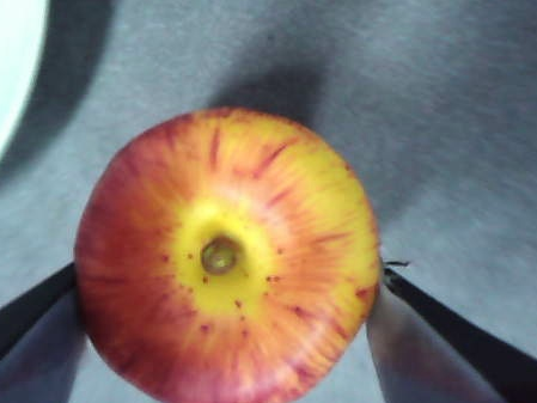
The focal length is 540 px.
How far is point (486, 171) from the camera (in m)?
0.17
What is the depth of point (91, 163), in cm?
18.0
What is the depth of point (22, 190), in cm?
18.4
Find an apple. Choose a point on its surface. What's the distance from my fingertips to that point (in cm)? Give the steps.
Where the fingertips would meet: at (229, 273), depth ≈ 13.4 cm
Apple: at (226, 251), depth ≈ 11.3 cm
Forward = object depth − fingertip depth = 11.3 − 13.4 = -2.1 cm
Right of the fingertips ≈ 0.0 cm
Down from the fingertips ≈ -0.9 cm
Distance = √(forward² + right² + down²) = √((-2.1)² + 0.0² + (-0.9)²) = 2.3 cm
